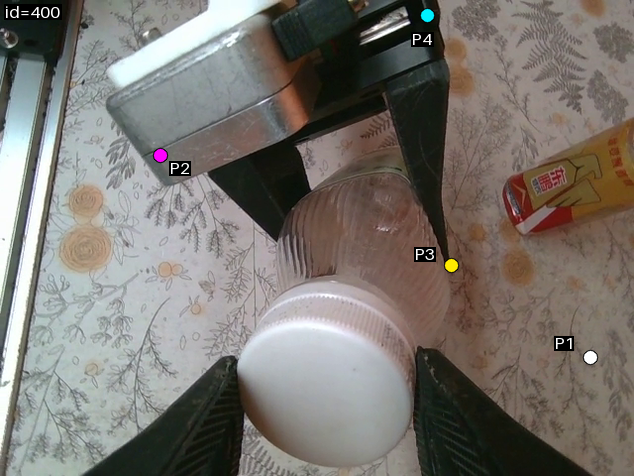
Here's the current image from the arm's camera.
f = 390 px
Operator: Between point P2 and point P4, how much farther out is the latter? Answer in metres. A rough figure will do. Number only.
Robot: 0.03
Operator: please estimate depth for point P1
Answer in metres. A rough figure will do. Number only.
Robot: 0.39
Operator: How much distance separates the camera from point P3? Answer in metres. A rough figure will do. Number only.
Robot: 0.38
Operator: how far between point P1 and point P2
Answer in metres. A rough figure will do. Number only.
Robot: 0.46
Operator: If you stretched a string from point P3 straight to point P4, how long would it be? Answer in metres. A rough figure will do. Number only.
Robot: 0.29
